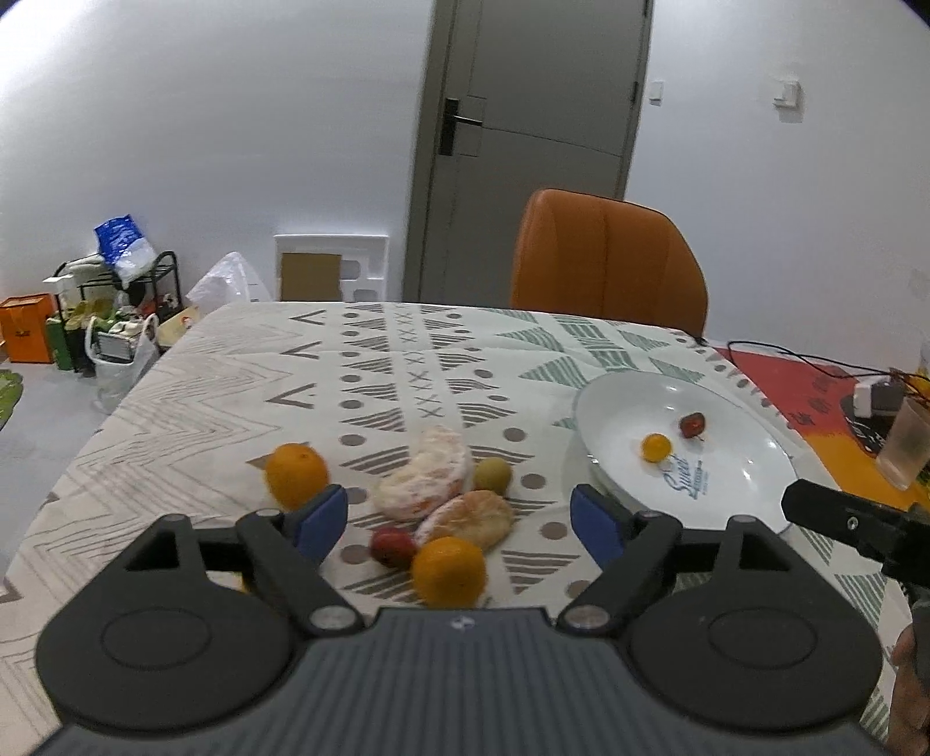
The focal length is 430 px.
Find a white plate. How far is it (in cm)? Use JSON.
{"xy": [731, 471], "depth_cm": 32.2}
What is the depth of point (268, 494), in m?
0.251
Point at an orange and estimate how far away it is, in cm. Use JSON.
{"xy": [447, 570], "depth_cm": 19.7}
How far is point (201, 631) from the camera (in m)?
0.049
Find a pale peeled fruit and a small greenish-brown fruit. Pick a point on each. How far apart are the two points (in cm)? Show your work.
Pale peeled fruit: pixel (437, 471), depth ~ 27.6 cm
Small greenish-brown fruit: pixel (492, 473), depth ~ 27.9 cm
Difference across the image ~ 3.6 cm
Depth difference = 27.9 - 27.6 = 0.3 cm
Distance = sqrt(difference across the image**2 + depth difference**2) = sqrt(3.6**2 + 0.3**2) = 3.6 cm
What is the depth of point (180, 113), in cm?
118.5
